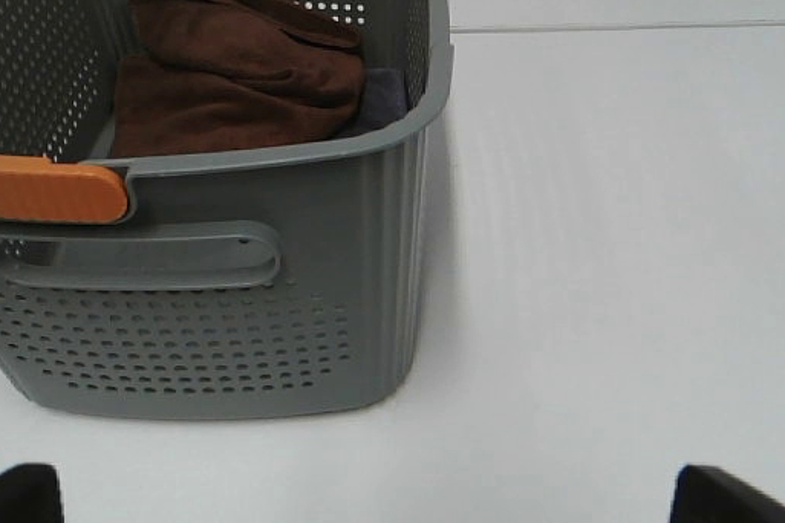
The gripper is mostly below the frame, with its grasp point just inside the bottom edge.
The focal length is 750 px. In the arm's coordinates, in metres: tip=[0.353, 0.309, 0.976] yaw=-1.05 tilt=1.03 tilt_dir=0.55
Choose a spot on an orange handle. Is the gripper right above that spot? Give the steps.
Orange handle: at (6, 184)
Spot straight below the gripper: below the picture
Gap right in the picture ≈ -0.120 m
Gap up in the picture ≈ 0.140 m
Picture right, in the arm's axes = (cos(yaw), sin(yaw)) = (cos(-1.05), sin(-1.05)) = (0.498, -0.867)
Picture up, in the arm's axes = (-sin(yaw), cos(yaw)) = (0.867, 0.498)
Move = gap right × picture right + gap up × picture up = -0.120 × (0.498, -0.867) + 0.140 × (0.867, 0.498) = (0.062, 0.174) m
Target = tip + move = (0.353, 0.309) + (0.062, 0.174) = (0.415, 0.483) m
Distance to move = √(0.062² + 0.174²) = 0.185 m
Lined up (within 0.02 m)? 0.185 ≥ 0.02, so no
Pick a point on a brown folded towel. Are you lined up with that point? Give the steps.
Brown folded towel: at (233, 77)
Spot straight below the gripper: below the picture
Gap right in the picture ≈ -0.092 m
Gap up in the picture ≈ 0.376 m
Picture right, in the arm's axes = (cos(yaw), sin(yaw)) = (cos(-1.05), sin(-1.05)) = (0.498, -0.867)
Picture up, in the arm's axes = (-sin(yaw), cos(yaw)) = (0.867, 0.498)
Move = gap right × picture right + gap up × picture up = -0.092 × (0.498, -0.867) + 0.376 × (0.867, 0.498) = (0.280, 0.267) m
Target = tip + move = (0.353, 0.309) + (0.280, 0.267) = (0.633, 0.576) m
Distance to move = √(0.280² + 0.267²) = 0.387 m
Lined up (within 0.02 m)? 0.387 ≥ 0.02, so no
